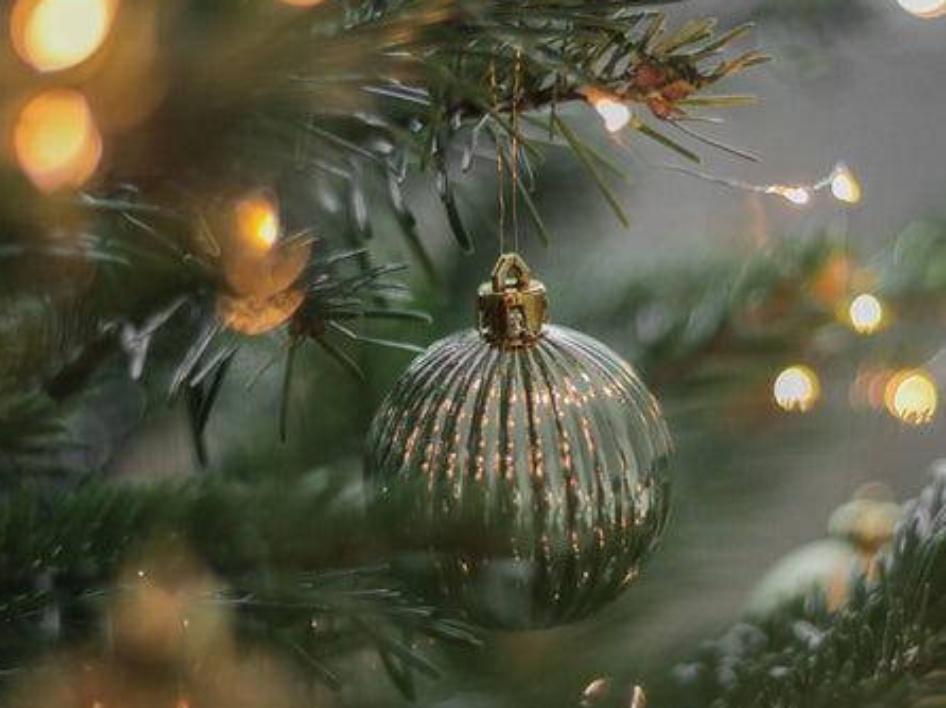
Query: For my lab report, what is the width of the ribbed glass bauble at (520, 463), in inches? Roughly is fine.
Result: Roughly 2 inches.
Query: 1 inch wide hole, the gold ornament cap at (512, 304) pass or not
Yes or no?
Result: yes
